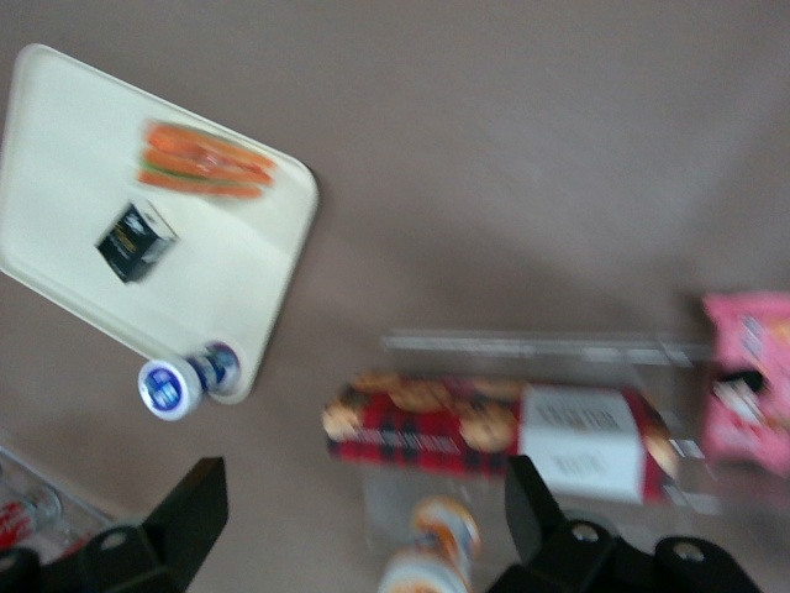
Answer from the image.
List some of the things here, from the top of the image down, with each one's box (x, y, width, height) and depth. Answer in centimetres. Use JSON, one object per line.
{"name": "white plastic tray", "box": [0, 44, 317, 359], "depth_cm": 52.1}
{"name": "carrot pack", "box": [137, 122, 138, 77], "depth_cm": 46.6}
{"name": "small black box", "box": [96, 201, 81, 82], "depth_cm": 48.2}
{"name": "pink snack bag", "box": [702, 293, 88, 184], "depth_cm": 31.4}
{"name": "clear plastic bin", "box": [362, 331, 428, 260], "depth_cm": 38.9}
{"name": "red cookie box", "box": [323, 372, 353, 130], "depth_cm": 30.3}
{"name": "clear plastic bin", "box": [0, 447, 112, 116], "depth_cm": 61.0}
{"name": "orange white bottle", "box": [378, 497, 102, 96], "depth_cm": 32.2}

